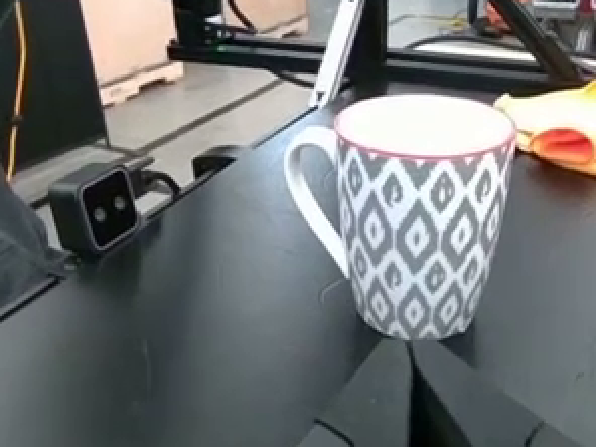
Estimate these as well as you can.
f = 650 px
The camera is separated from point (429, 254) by 29 centimetres.
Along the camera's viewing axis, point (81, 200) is 40 centimetres out.
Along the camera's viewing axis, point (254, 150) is 57 centimetres out.
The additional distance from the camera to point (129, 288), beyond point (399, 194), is 10 centimetres.
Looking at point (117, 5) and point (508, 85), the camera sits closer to point (508, 85).
